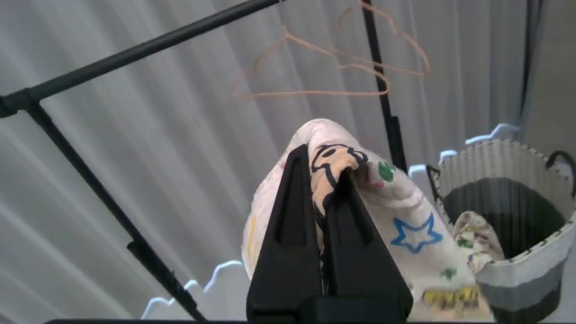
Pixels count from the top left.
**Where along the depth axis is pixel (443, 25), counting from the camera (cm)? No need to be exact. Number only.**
137

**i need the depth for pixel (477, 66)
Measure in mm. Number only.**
1526

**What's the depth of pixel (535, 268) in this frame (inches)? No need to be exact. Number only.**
28

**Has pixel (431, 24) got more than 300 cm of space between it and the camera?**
no

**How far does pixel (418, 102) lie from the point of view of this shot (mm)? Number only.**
1486

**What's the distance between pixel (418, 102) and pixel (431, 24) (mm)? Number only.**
361

